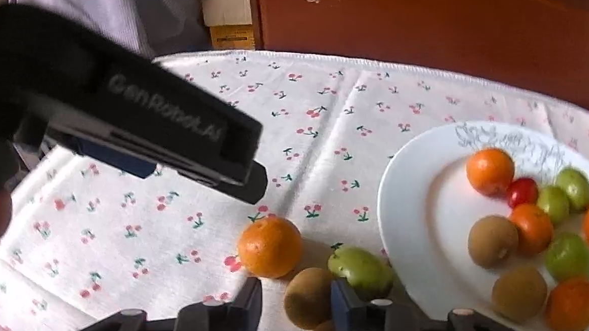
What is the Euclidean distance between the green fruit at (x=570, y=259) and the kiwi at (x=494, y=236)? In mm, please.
48 mm
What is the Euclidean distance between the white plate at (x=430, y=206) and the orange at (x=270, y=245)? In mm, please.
104 mm
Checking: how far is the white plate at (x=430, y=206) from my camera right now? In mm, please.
222 mm
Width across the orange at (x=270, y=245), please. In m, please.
0.034 m
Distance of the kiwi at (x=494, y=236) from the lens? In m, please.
0.178 m
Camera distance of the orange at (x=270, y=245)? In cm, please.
18.6 cm
